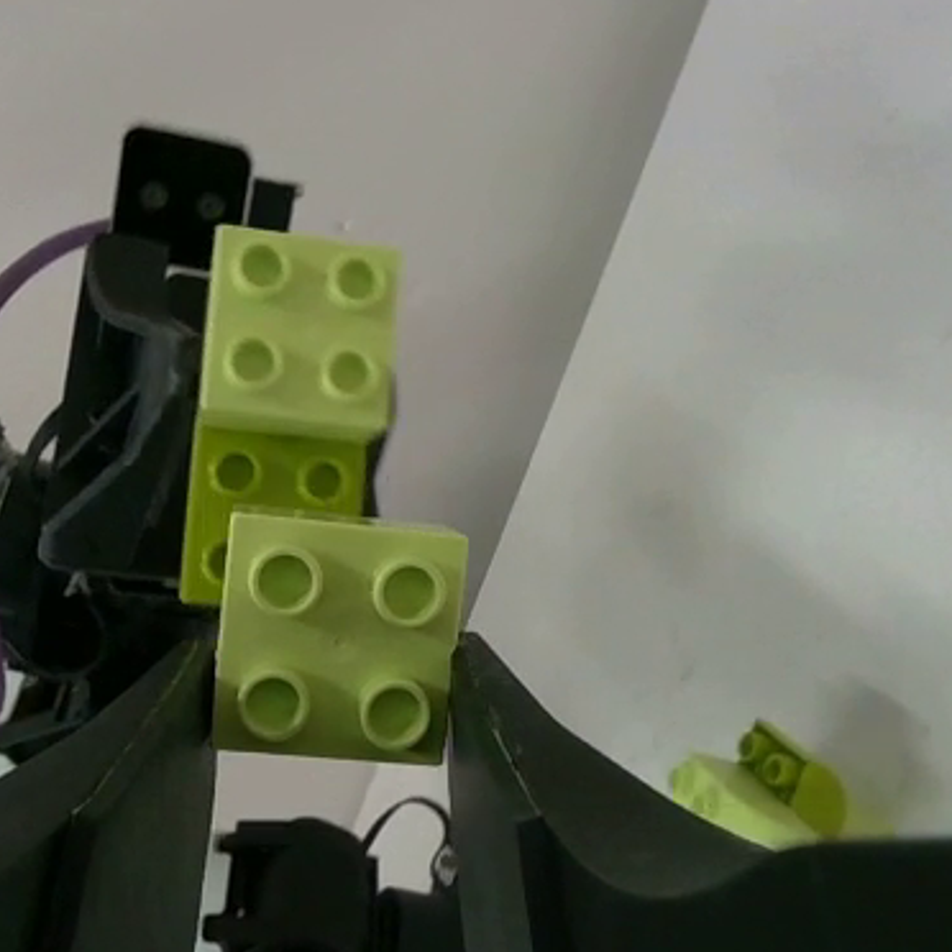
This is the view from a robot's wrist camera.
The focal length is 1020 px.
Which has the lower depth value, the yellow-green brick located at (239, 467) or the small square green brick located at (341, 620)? The small square green brick.
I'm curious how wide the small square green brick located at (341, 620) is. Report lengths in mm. Approximately 31 millimeters.
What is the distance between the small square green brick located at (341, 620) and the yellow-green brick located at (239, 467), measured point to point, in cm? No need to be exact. Approximately 4 centimeters.
